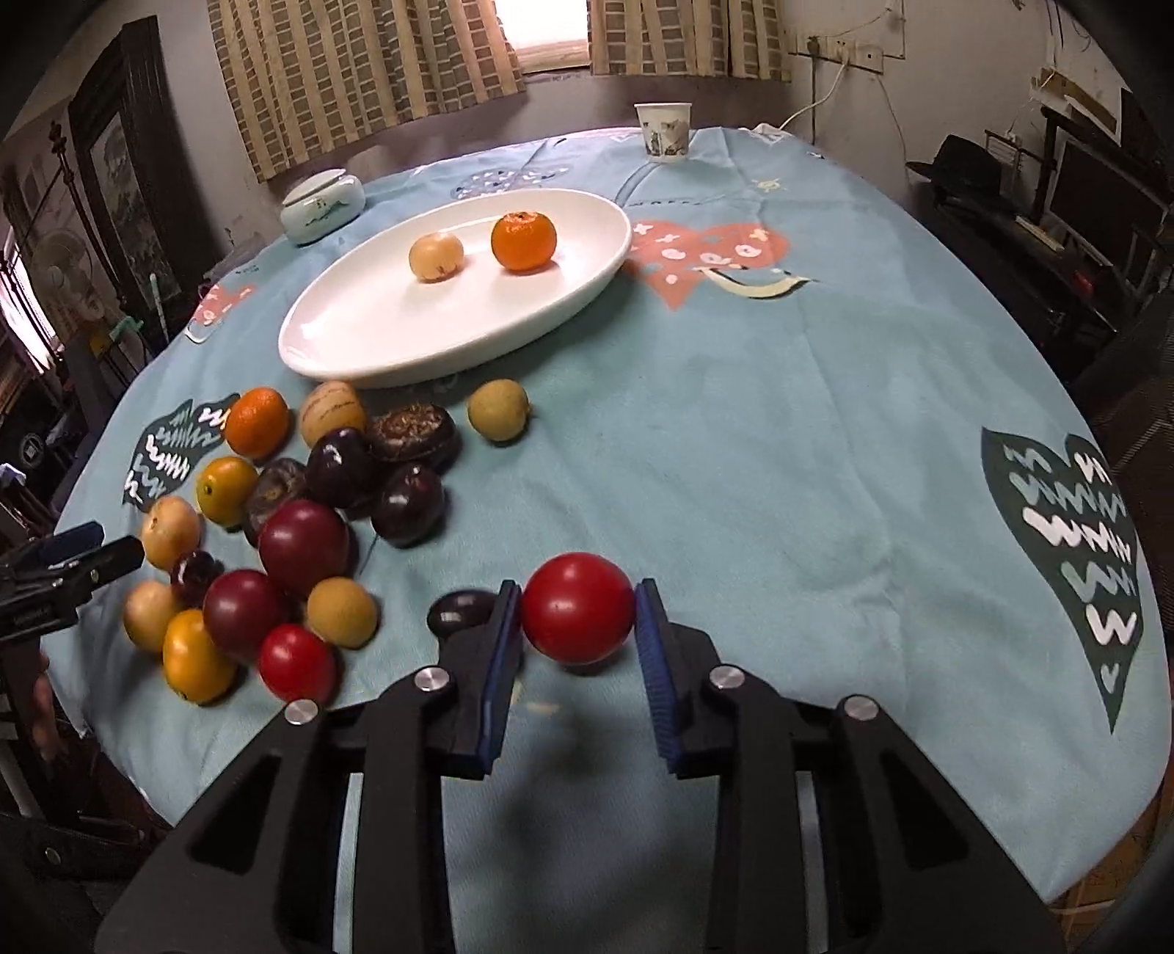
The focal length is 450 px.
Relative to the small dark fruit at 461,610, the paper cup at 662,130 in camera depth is farther.
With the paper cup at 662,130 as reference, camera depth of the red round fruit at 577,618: closer.
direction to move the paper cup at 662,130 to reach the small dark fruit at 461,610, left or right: left
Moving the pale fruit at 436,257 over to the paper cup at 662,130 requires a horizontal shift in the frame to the right.
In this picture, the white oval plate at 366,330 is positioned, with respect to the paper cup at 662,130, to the left.
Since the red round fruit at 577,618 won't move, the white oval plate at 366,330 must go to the right in the image to meet it.
